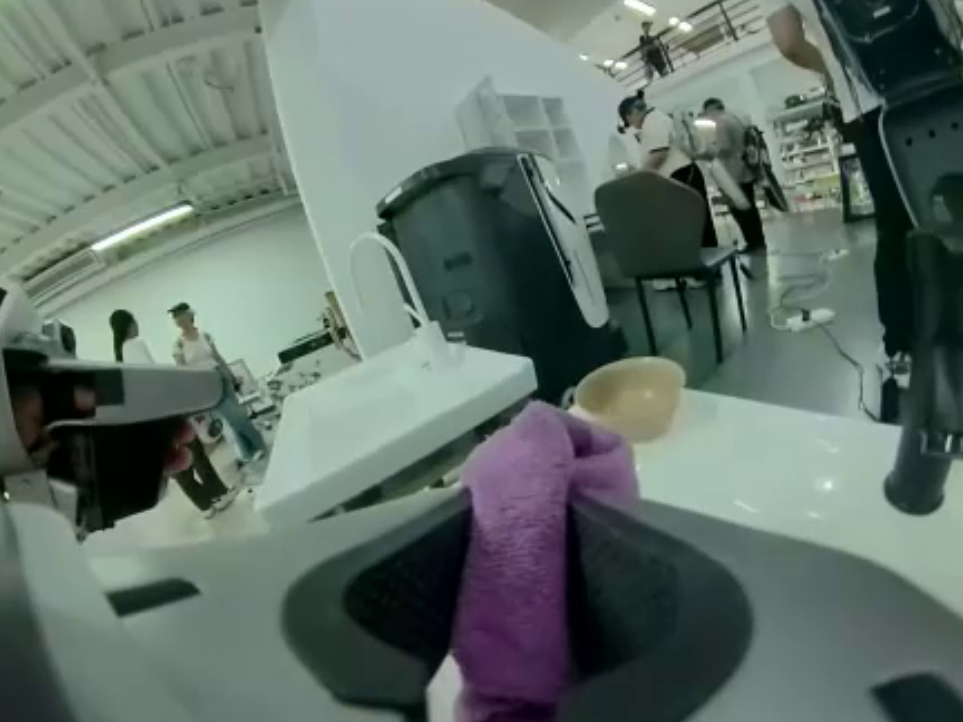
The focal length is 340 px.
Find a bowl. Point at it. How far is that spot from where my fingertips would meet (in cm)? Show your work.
Where the fingertips would meet: at (498, 478), depth ≈ 10.7 cm
Bowl: at (631, 391), depth ≈ 35.4 cm
Ahead = object depth − fingertip depth = 35.4 − 10.7 = 24.7 cm
Right of the fingertips ≈ 13.0 cm
Down from the fingertips ≈ 2.5 cm
Total distance = √(ahead² + right² + down²) = √(24.7² + 13.0² + 2.5²) = 28.0 cm
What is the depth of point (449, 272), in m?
1.087
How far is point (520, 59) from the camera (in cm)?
241.7
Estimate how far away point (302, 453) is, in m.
0.476
